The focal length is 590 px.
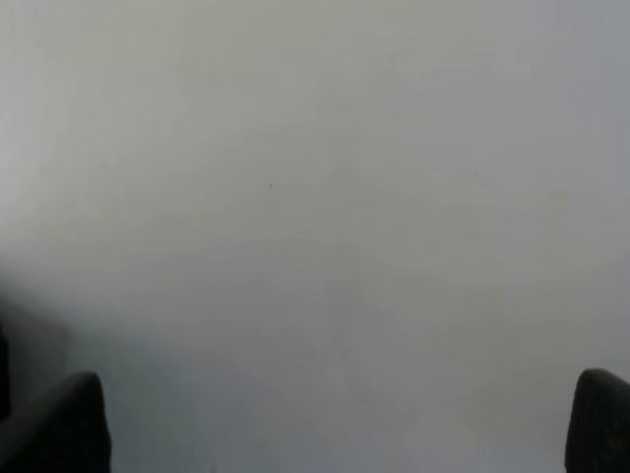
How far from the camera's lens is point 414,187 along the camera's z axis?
0.712 ft

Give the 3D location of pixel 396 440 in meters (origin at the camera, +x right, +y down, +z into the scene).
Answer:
(0.030, 0.073, 0.219)

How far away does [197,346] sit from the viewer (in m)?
0.224

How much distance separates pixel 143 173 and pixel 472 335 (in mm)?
136

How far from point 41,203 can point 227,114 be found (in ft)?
0.258

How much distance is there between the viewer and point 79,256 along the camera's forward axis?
0.743 ft

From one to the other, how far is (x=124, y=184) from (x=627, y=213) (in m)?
0.183

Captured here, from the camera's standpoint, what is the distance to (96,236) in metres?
0.226

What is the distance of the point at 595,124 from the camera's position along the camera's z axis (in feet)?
0.697

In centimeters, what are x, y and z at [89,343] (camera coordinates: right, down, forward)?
(-8.5, 3.9, 22.6)

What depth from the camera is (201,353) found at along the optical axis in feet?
0.733

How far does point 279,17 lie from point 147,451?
169 millimetres

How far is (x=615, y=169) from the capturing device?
0.212 meters

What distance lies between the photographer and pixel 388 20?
0.217 meters

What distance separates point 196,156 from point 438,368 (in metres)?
0.119

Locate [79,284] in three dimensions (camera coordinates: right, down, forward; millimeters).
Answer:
(-89, 16, 227)

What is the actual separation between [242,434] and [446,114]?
14.0 cm

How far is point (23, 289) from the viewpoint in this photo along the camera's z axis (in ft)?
0.748
